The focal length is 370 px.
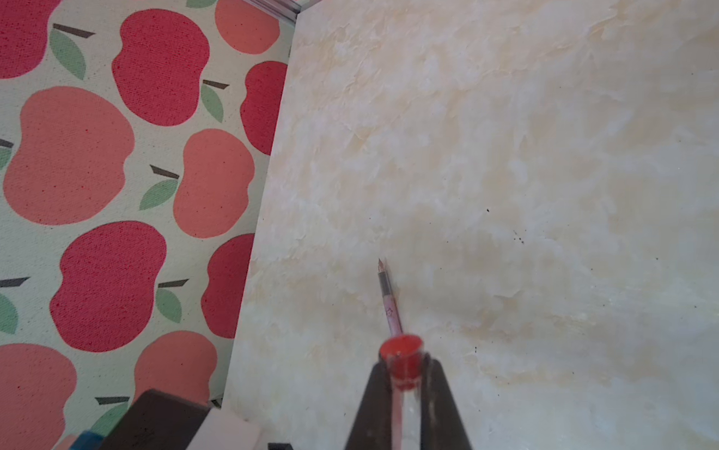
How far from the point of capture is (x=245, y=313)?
69.1cm

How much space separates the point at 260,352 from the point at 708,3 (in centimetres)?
66.4

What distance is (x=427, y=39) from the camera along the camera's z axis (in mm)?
424

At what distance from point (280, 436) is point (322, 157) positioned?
1.208ft

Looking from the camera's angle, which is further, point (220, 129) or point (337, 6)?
point (220, 129)

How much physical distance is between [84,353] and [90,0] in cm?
49.8

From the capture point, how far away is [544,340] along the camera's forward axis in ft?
0.955

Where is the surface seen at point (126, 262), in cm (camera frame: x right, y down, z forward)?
(-36.5, 4.9, 64.8)

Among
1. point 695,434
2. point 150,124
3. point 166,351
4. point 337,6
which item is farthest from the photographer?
point 166,351

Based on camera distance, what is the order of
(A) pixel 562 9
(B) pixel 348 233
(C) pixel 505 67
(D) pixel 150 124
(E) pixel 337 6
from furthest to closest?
(D) pixel 150 124 > (E) pixel 337 6 > (B) pixel 348 233 > (C) pixel 505 67 > (A) pixel 562 9

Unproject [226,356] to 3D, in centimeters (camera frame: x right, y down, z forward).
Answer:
(-24.5, 22.5, 77.1)

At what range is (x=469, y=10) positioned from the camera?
1.238 feet

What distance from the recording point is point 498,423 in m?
0.316

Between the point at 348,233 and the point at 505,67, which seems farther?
the point at 348,233

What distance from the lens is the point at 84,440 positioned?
0.144m

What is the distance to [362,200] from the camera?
486mm

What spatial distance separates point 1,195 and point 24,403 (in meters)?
0.269

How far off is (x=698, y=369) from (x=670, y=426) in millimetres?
39

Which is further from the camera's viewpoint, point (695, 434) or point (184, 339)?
point (184, 339)

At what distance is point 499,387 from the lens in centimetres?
31.8

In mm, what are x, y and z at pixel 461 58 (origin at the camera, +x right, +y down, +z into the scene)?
(115, -175, 380)

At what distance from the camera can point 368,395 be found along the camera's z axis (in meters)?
0.084

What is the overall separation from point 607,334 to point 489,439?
0.434 feet
